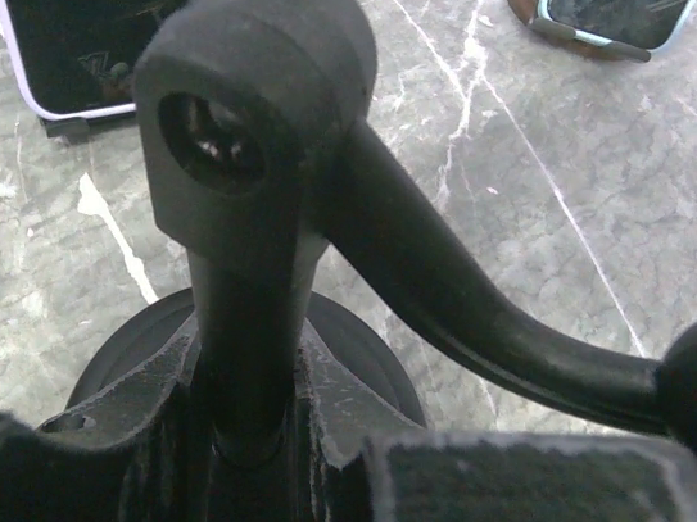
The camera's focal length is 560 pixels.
Which lies at a shorter distance from the camera: the surface at column 176, row 258 or the surface at column 460, row 50?
Answer:
The surface at column 176, row 258.
I'm wondering how far the surface at column 693, row 173 is from the surface at column 176, row 258.
Answer:
27.2 cm.
How much distance separates the camera from the surface at column 693, row 173?
Answer:
31.4 cm.
What distance separates the surface at column 686, row 77 from the camera?
Answer:
36.7 cm.
